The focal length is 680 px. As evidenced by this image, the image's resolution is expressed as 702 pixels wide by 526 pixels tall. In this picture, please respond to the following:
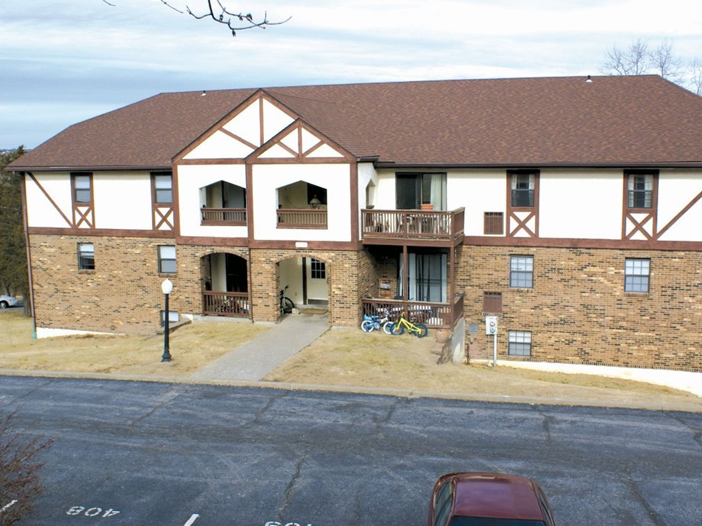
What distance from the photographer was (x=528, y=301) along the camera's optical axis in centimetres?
2341

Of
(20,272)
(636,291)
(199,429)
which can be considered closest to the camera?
(199,429)

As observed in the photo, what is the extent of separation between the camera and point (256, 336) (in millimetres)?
22566

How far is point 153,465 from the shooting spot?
12.8m

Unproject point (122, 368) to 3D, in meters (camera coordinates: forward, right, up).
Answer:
(19.35, -6.47, -3.00)

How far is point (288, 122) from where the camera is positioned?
23.2 meters

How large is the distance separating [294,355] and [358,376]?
2.82 meters

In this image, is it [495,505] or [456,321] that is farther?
[456,321]

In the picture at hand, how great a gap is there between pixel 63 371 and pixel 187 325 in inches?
232

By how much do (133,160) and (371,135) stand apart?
9215mm

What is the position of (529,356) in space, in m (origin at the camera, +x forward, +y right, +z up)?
(23.72, 6.27, -3.28)

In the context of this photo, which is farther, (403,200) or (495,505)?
(403,200)

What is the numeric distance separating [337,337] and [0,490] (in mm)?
13881

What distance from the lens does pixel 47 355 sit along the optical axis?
2174 centimetres

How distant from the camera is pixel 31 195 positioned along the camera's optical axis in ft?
91.9

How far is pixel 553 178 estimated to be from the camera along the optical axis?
22.7m

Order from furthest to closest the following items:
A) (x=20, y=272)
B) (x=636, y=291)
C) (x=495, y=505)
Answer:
(x=20, y=272), (x=636, y=291), (x=495, y=505)

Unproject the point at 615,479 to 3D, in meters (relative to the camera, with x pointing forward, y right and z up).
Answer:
(11.75, 4.63, -3.80)

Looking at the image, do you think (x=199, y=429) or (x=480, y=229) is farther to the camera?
(x=480, y=229)

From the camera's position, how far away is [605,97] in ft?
84.1

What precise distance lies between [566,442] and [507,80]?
18885 mm

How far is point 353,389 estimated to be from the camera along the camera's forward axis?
16894mm

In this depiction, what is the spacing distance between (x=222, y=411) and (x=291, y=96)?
1427 centimetres
